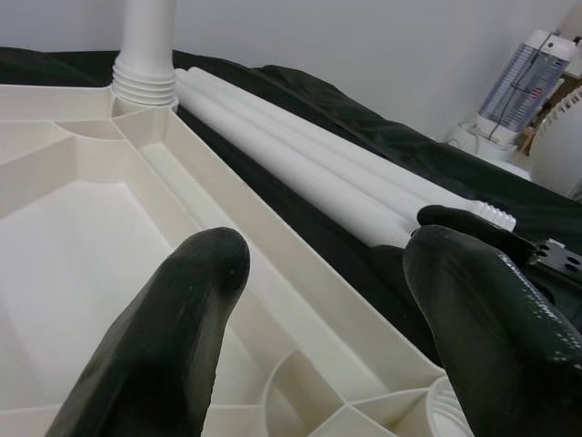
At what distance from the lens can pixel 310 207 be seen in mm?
338

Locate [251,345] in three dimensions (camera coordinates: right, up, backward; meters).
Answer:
(-0.024, -0.074, -0.212)

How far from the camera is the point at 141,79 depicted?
308 millimetres

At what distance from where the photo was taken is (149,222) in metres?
0.27

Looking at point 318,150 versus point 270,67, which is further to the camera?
point 270,67

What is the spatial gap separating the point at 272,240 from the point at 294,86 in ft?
1.50

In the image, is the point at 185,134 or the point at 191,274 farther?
the point at 185,134

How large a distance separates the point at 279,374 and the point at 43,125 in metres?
0.23

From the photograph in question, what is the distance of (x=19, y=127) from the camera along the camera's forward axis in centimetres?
25.2

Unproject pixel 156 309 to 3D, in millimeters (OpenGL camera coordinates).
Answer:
(-23, -15, -62)

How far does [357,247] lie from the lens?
0.31m

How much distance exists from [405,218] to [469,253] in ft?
0.79

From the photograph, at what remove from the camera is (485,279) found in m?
0.07

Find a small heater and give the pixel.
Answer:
[546, 74]

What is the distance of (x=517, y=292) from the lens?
64 millimetres

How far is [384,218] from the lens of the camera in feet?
1.01

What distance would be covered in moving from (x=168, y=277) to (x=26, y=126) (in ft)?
0.84

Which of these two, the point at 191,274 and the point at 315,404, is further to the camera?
the point at 315,404
